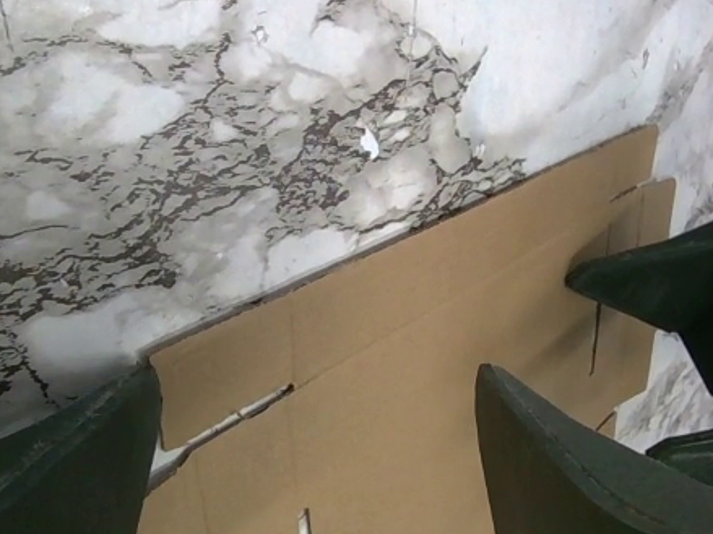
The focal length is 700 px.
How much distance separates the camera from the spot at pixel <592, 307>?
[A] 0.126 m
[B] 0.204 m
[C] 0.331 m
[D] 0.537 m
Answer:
[C] 0.331 m
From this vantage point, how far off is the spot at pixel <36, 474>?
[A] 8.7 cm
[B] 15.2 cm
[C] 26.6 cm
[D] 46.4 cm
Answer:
[A] 8.7 cm
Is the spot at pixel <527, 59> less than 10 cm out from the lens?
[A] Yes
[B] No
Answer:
[B] No
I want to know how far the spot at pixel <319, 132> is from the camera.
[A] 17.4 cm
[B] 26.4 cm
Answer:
[A] 17.4 cm
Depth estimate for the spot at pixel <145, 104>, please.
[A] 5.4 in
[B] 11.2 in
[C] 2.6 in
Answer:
[A] 5.4 in
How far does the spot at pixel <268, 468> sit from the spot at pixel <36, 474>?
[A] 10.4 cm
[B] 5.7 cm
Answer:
[A] 10.4 cm
